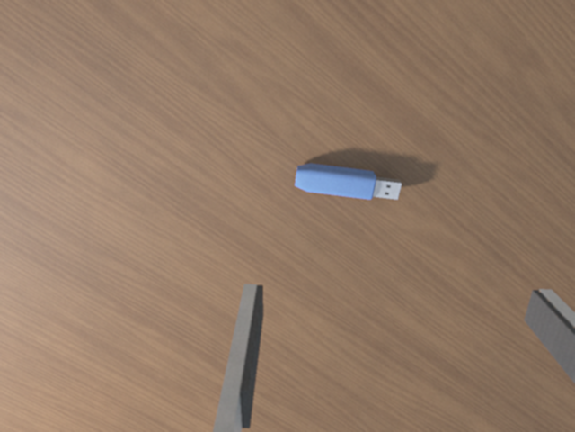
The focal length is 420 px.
Which one's nearer, the plug near x=345, y=182 or the surface at x=57, y=298? The plug near x=345, y=182.
Compare the surface at x=393, y=341 with the surface at x=525, y=205: which one is closer to the camera? The surface at x=525, y=205.
Checking: how far is the surface at x=222, y=37 from my camera right now? 175mm.
Is the surface at x=517, y=51 more remote from the camera than the surface at x=475, y=381? Yes or no? No.
How far away does the surface at x=527, y=427 sit from the point where this was shot? 263mm.
Based on this photo, what's the distance between the surface at x=525, y=205 and the plug near x=345, y=182? 89mm.
